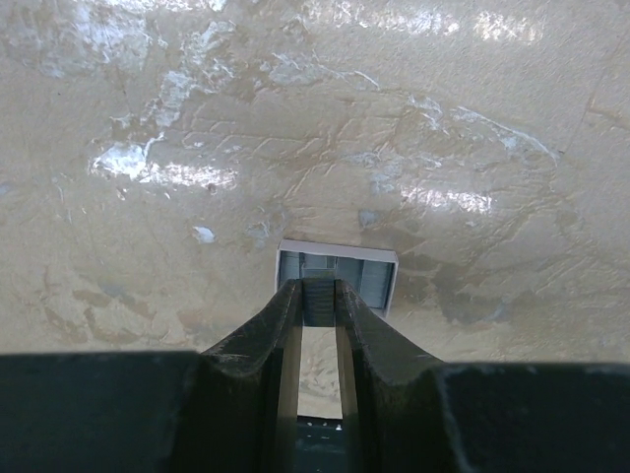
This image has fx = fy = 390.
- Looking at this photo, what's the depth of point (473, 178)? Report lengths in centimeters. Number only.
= 16.8
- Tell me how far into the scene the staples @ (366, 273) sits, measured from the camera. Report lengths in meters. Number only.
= 0.179
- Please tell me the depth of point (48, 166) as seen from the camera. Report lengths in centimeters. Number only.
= 17.3
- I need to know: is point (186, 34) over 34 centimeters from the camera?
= No.
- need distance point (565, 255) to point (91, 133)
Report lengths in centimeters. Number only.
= 22.2
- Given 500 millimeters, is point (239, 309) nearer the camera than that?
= Yes.
